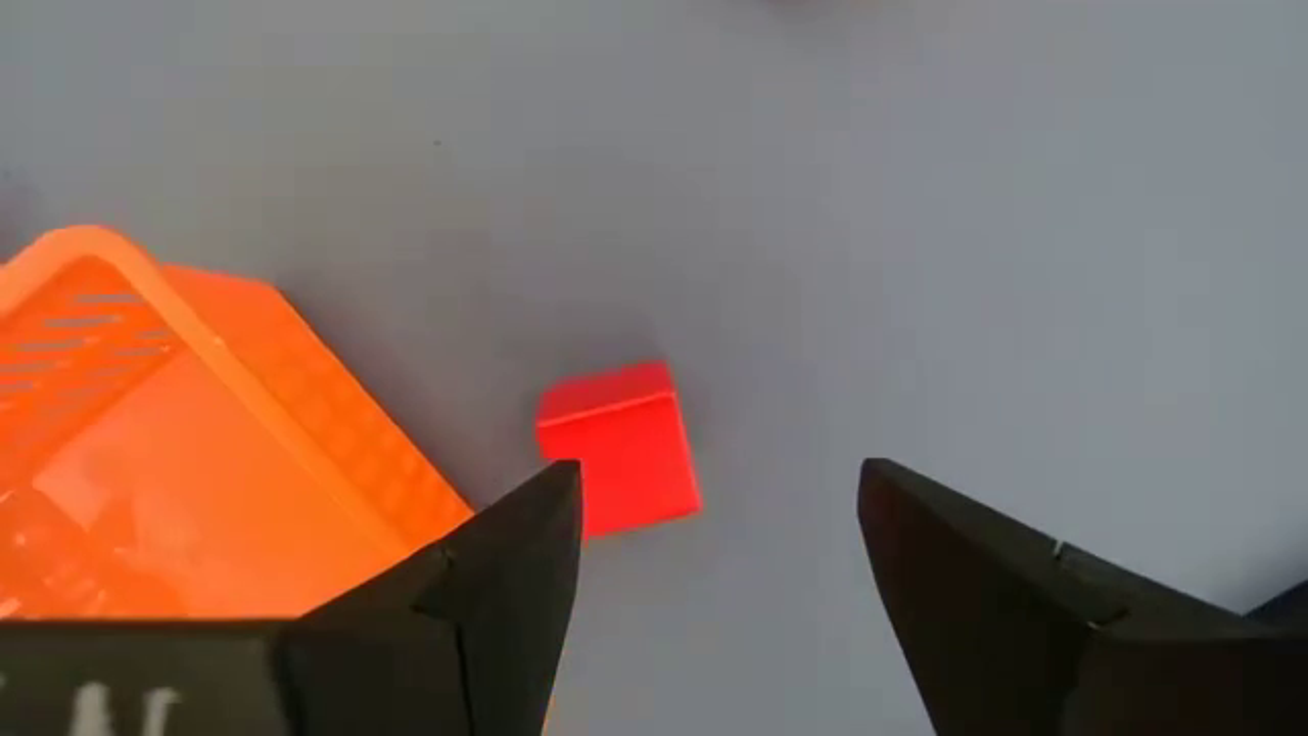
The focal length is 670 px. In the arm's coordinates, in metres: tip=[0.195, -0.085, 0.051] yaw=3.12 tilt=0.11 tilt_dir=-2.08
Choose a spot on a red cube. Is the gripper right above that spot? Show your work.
Red cube: pixel (618, 444)
Where the gripper would land: (685, 387)
Offset right in the picture ~ -0.017 m
Offset up in the picture ~ -0.003 m
Picture right, in the arm's axes = (cos(yaw), sin(yaw)) = (cos(3.12), sin(3.12)) = (-1.000, 0.022)
Picture up, in the arm's axes = (-sin(yaw), cos(yaw)) = (-0.022, -1.000)
Move = offset right * picture right + offset up * picture up = -0.017 * (-1.000, 0.022) + (-0.003) * (-0.022, -1.000) = (0.017, 0.003) m
Target = tip + move = (0.195, -0.085) + (0.017, 0.003) = (0.212, -0.082) m
Length of the move = sqrt(0.017**2 + 0.003**2) = 0.017 m
Lined up (within 0.02 m)? 0.017 < 0.02, so yes
